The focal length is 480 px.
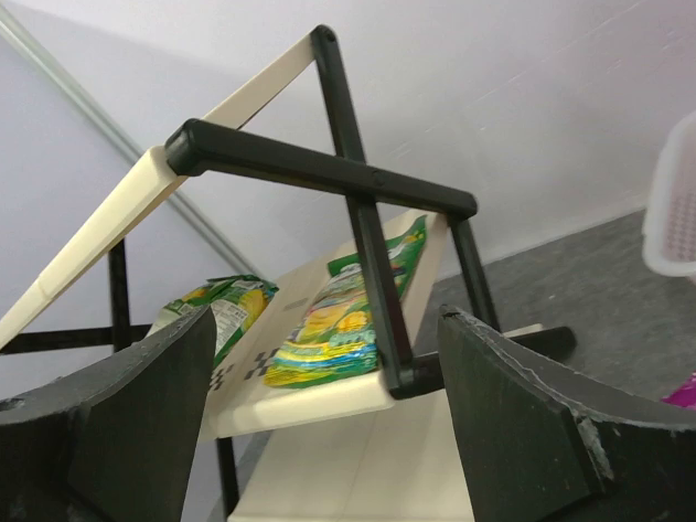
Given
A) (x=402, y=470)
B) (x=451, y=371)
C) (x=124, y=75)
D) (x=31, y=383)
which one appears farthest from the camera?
(x=124, y=75)

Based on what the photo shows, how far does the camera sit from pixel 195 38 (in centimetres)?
75.5

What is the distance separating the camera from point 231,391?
48.5cm

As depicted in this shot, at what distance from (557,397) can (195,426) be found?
3.54 inches

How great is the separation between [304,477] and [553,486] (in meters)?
0.63

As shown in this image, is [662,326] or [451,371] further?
[662,326]

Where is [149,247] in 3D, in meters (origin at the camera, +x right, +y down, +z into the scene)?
(-0.392, -0.026, 0.925)

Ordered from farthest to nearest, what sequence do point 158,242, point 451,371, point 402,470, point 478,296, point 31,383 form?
point 158,242, point 31,383, point 402,470, point 478,296, point 451,371

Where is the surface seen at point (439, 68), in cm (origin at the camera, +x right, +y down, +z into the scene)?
(12.5, -26.2, 65.4)

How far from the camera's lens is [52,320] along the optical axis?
0.76m

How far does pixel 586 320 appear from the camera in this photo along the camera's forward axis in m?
0.56

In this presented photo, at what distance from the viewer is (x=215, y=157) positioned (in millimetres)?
257

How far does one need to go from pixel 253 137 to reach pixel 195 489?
2.549 feet

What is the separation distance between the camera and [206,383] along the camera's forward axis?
136 mm

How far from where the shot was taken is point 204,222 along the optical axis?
40.00 inches

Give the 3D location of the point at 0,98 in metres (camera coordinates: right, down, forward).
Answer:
(-0.611, -0.285, 0.808)

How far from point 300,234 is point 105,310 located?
385mm

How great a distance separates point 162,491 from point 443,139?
68.1 cm

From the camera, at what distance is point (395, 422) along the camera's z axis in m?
0.61

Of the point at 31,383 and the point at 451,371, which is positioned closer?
the point at 451,371

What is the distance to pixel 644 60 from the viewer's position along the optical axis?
566mm

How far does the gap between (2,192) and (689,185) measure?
963 millimetres

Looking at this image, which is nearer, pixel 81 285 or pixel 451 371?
pixel 451 371
